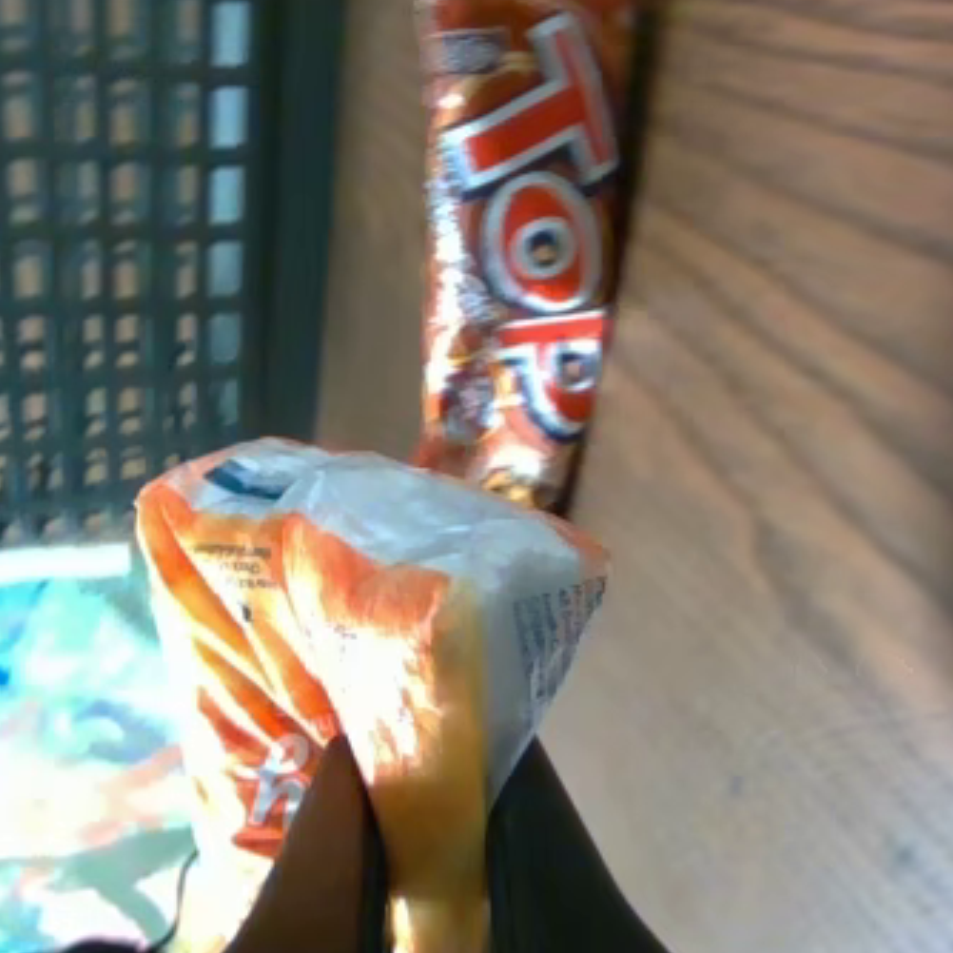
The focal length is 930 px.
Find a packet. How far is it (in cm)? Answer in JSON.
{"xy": [523, 21], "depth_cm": 17.5}
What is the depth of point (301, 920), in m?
0.059
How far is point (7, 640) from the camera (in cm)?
101.7
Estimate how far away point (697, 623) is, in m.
0.180
